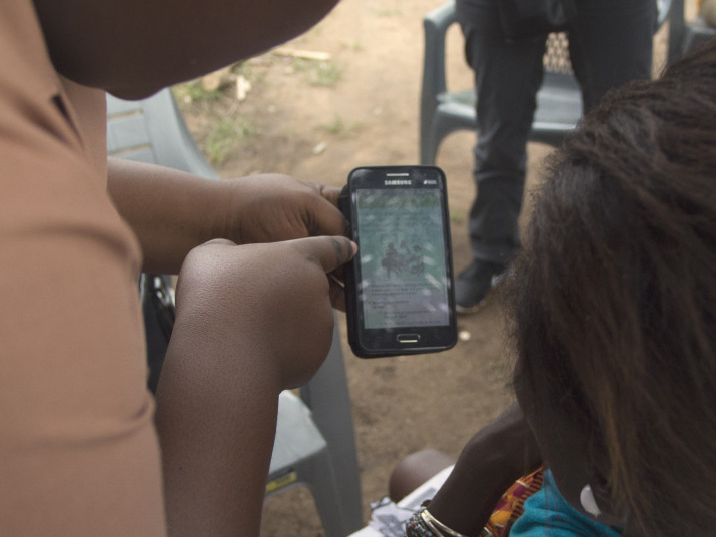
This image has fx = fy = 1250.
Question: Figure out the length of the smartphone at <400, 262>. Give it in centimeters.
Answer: 15.4 cm

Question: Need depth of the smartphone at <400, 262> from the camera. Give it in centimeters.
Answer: 103.1 cm

